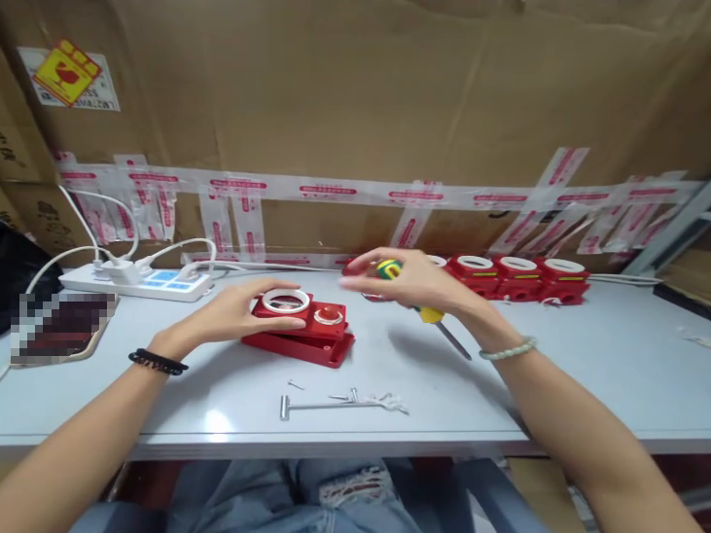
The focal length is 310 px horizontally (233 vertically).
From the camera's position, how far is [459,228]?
0.57 m

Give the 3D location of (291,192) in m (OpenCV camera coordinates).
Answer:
(-0.097, -0.142, 0.467)

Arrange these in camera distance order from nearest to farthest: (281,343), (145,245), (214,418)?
(214,418)
(281,343)
(145,245)

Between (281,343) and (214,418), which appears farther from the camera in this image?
(281,343)

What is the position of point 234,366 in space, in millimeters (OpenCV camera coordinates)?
(-136, 149, 314)

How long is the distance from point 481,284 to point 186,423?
18.96 inches

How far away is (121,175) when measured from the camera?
0.44 meters

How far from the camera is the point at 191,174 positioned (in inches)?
17.38

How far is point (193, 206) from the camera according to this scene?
472 mm

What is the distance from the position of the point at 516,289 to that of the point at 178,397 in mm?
527

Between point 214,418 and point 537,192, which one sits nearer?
point 214,418

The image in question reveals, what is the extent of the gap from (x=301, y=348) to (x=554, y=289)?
436mm

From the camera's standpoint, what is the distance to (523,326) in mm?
522

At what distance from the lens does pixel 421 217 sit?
52.7 cm

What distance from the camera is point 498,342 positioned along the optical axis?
30.1 centimetres

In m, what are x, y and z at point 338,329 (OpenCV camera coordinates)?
(-0.020, 0.095, 0.335)

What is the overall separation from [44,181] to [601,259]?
0.97 meters

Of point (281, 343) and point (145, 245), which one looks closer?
point (281, 343)

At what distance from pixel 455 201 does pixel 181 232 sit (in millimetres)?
446

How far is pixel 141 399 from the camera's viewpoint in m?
0.21

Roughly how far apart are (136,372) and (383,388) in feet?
0.78

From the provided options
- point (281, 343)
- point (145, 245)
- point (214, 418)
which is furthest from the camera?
point (145, 245)

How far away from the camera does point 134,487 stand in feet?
2.16
